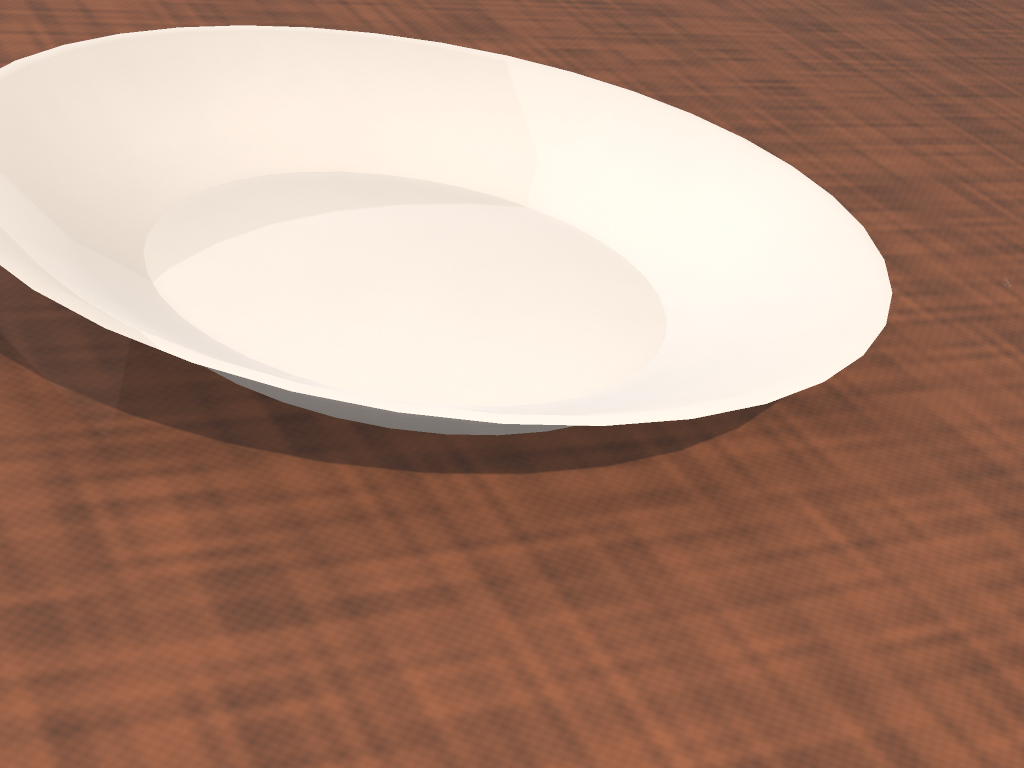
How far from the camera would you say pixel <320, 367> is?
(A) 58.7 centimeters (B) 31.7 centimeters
B

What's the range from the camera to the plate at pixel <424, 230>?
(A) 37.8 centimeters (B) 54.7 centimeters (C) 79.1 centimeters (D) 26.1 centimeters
A

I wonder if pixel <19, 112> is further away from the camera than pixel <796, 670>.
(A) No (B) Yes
B

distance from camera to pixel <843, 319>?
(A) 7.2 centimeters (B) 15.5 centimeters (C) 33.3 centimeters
C

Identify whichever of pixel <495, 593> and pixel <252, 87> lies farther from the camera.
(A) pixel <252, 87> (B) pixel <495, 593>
A

